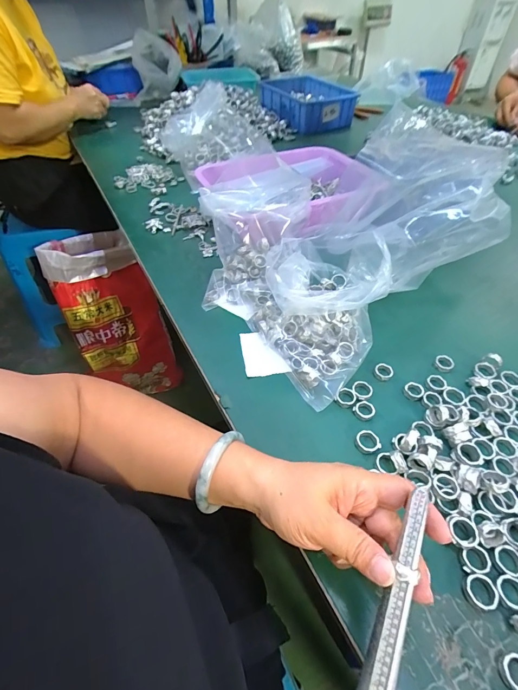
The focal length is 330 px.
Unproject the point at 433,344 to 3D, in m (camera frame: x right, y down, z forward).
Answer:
(0.226, -0.001, 0.425)

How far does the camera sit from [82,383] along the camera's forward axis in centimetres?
29.8

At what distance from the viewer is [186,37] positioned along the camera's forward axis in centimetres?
140.6

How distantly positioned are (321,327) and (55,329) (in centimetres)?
125.1

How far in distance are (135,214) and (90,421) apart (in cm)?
50.1

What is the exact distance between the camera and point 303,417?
0.35 metres

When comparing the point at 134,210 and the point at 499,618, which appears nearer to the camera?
the point at 499,618

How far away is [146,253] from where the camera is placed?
1.815 ft

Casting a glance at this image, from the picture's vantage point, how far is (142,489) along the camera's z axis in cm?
28.8

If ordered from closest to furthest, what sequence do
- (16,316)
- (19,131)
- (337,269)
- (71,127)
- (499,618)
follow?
(499,618), (337,269), (19,131), (71,127), (16,316)

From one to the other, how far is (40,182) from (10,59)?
292 mm

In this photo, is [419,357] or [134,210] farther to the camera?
[134,210]

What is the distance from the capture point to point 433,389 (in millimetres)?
374

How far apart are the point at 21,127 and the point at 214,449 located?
3.059 feet

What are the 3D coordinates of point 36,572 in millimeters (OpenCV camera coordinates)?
(-96, 98, 141)

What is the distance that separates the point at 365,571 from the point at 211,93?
86.4cm

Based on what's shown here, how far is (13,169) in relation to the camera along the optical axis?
0.90m

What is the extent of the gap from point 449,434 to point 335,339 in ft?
0.51

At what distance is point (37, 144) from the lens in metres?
0.86

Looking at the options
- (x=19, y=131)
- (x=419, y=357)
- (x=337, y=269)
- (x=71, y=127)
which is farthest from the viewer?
(x=71, y=127)

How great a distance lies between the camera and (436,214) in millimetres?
365

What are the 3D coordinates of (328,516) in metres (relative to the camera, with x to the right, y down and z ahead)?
(0.046, 0.114, 0.218)

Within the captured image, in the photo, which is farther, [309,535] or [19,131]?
[19,131]
